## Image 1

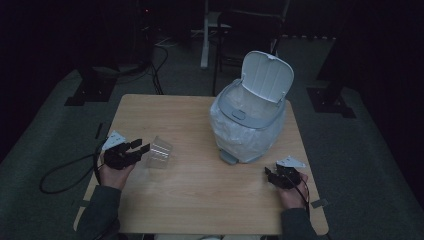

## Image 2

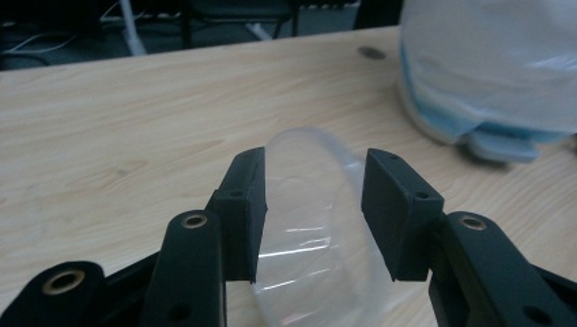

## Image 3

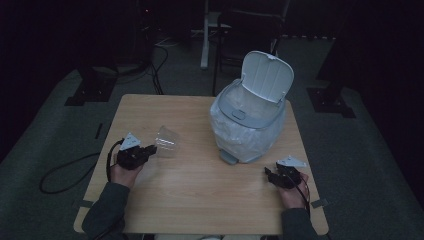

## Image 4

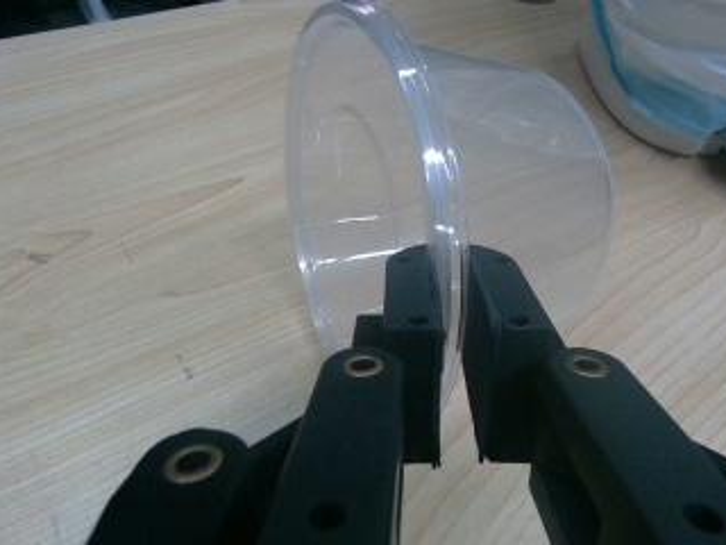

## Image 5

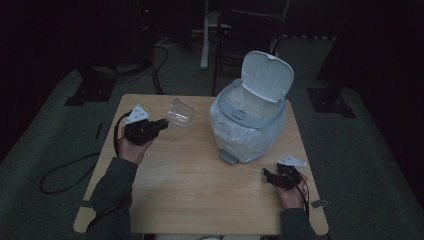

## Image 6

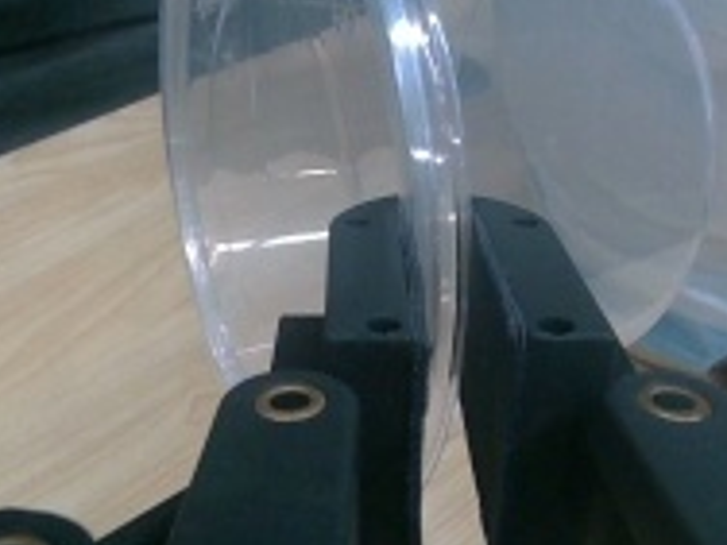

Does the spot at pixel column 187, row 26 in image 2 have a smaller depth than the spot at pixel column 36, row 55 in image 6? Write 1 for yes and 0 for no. 1
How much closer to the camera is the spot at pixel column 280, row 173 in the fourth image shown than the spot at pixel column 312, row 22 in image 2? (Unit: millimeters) 1940 millimetres
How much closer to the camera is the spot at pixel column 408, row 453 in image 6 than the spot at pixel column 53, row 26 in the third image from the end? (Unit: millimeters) 1458 millimetres
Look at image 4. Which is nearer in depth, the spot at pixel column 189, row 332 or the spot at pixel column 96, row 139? The spot at pixel column 189, row 332
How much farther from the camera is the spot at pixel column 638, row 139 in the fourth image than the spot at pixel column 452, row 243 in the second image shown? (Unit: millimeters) 220 millimetres
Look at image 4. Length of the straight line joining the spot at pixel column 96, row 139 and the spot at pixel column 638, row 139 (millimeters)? 308 millimetres
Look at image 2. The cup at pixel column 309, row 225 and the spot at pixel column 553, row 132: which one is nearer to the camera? The cup at pixel column 309, row 225
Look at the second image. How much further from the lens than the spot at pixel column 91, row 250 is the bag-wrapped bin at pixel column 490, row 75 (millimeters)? 60 millimetres
